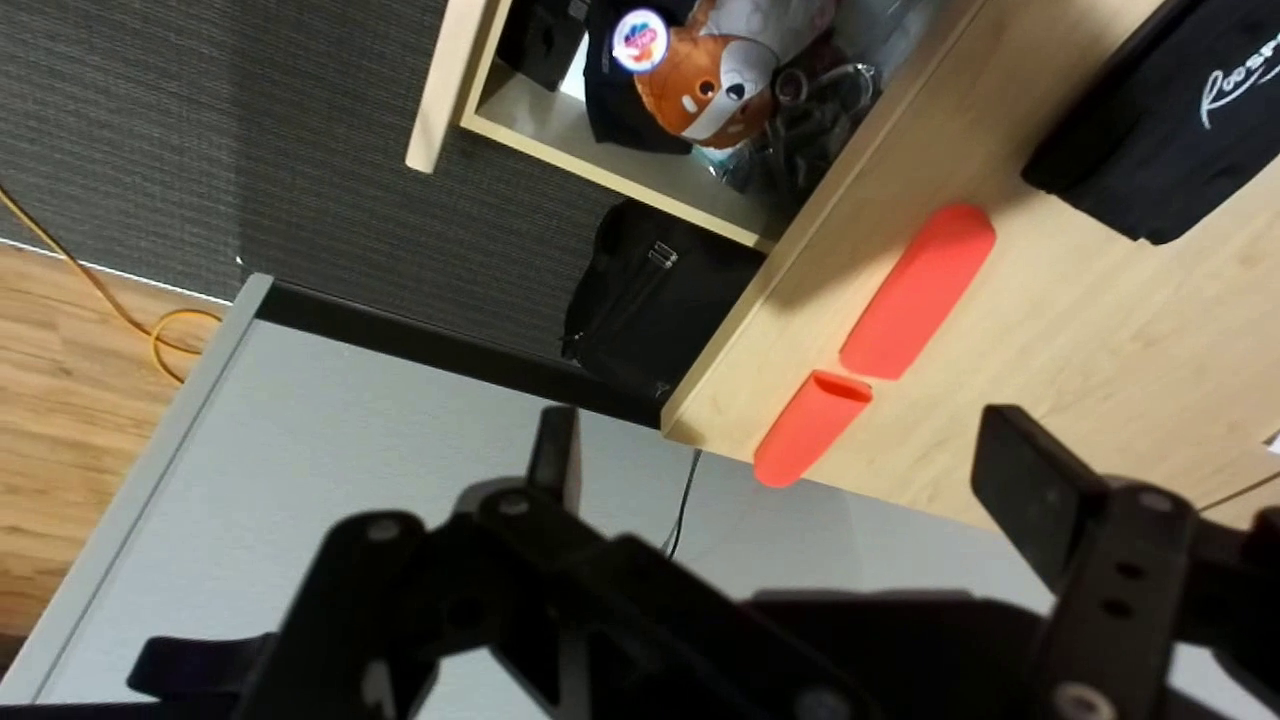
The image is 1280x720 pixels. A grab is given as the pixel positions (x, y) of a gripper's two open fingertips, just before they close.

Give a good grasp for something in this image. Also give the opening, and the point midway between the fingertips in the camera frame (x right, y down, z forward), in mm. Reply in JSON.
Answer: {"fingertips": [[857, 273], [968, 312]], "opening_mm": 75, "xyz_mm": [150, -38, 409]}

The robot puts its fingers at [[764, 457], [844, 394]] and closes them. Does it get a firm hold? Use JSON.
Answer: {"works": false, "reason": "too_narrow"}

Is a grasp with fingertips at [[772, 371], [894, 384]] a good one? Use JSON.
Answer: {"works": false, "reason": "slips"}

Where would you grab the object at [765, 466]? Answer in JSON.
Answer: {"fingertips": [[759, 412], [846, 436]]}

